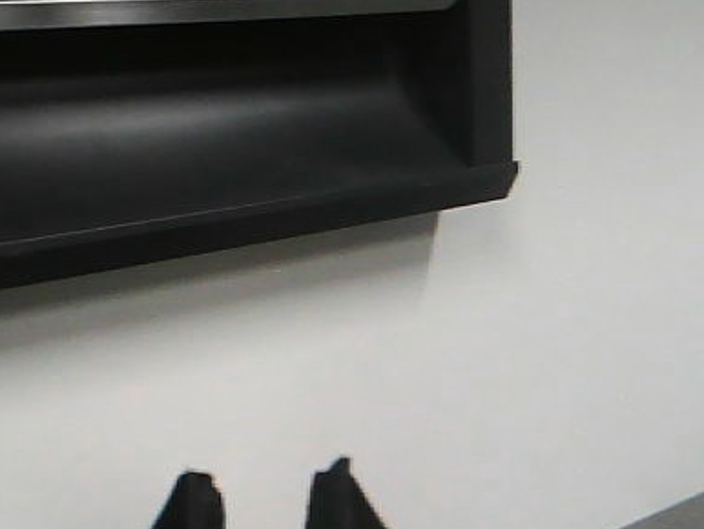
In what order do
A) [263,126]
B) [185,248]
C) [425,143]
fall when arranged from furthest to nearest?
[425,143], [263,126], [185,248]

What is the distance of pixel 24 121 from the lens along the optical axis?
42.8cm

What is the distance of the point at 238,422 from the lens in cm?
55.5

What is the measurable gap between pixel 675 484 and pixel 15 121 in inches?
25.54

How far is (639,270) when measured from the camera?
2.487ft

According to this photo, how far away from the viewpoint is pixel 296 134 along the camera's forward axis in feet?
1.712

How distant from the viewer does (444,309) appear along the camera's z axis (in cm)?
65.1

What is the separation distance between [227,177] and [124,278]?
84mm

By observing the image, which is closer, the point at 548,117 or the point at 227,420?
the point at 227,420

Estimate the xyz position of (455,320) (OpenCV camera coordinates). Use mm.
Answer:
(74, 40, 657)

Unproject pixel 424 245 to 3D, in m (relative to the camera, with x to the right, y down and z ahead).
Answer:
(0.050, -0.013, 0.634)

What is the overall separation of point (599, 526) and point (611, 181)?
28.4 cm

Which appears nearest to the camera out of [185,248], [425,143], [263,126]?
[185,248]

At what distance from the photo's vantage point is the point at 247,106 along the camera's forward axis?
0.511m

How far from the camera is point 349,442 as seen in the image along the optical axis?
609mm

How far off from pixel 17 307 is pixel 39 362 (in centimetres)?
3.3

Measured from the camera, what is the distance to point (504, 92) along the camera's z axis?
0.563 m

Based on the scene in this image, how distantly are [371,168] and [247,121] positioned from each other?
8.0cm

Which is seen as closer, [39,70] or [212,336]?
[39,70]

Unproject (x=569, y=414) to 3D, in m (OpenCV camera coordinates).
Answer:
(0.172, 0.120, 0.733)

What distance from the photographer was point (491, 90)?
0.558 m

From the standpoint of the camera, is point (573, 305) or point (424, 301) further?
point (573, 305)

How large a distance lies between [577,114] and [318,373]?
0.923 feet
